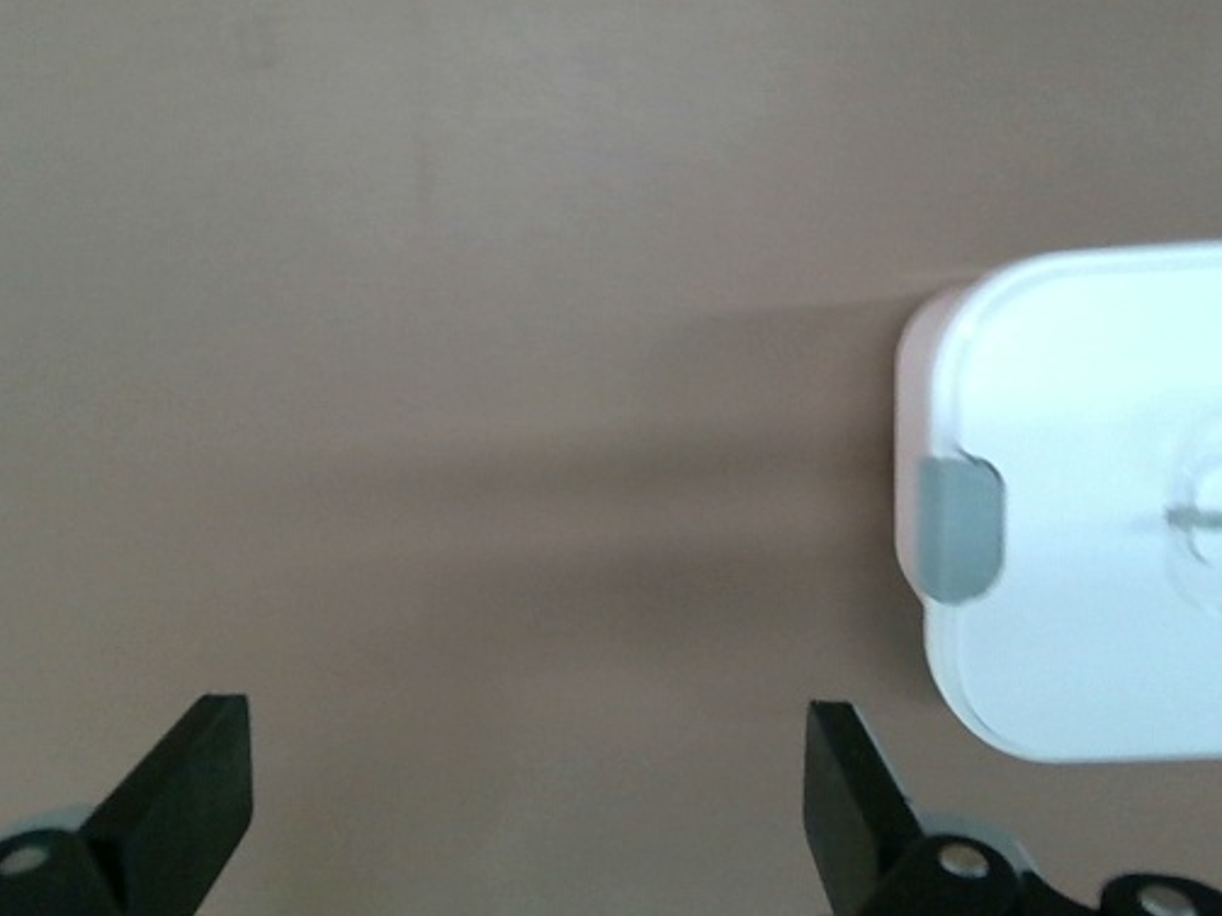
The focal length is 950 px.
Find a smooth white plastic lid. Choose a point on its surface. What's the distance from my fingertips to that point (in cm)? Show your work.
Where the fingertips would meet: pixel (531, 721), depth ~ 16.4 cm
Smooth white plastic lid: pixel (1130, 421), depth ~ 41.2 cm
Forward = object depth - fingertip depth = 41.2 - 16.4 = 24.8 cm
Right of the fingertips ~ 24.8 cm
Down from the fingertips ~ -3.7 cm
Total distance = sqrt(forward**2 + right**2 + down**2) = sqrt(24.8**2 + 24.8**2 + (-3.7)**2) = 35.3 cm
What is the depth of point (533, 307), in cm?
54.9
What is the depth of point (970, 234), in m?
0.54
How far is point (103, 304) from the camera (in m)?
0.55
